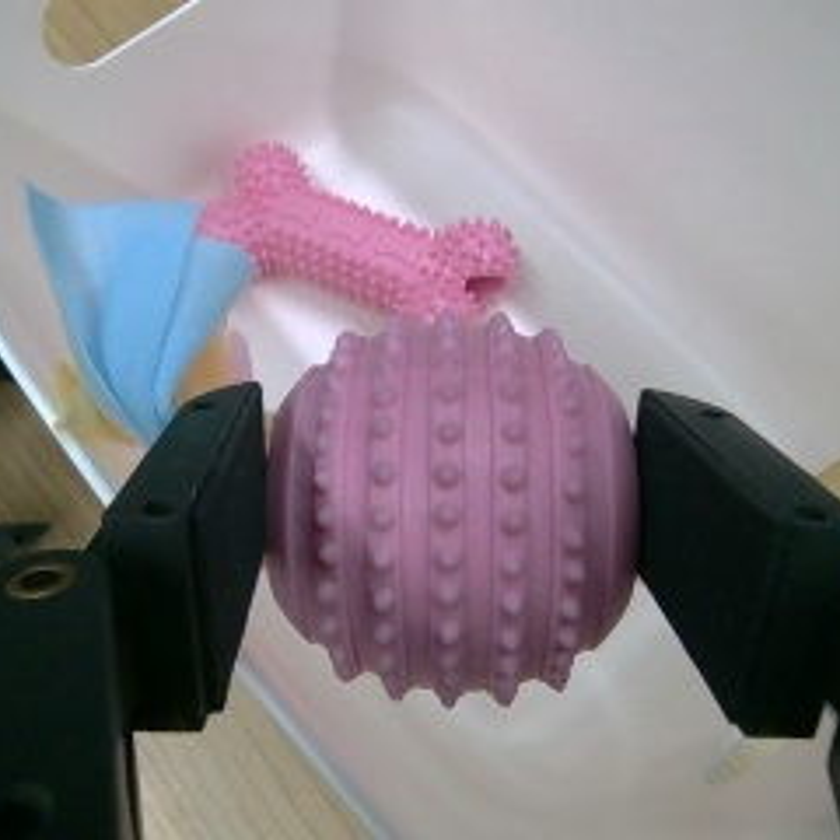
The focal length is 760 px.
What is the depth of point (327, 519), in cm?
9.2
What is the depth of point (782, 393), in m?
0.25
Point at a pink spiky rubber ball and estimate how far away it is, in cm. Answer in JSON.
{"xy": [453, 526], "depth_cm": 9.0}
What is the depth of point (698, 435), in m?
0.09
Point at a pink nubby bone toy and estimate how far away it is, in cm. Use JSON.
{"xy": [355, 239], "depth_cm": 26.6}
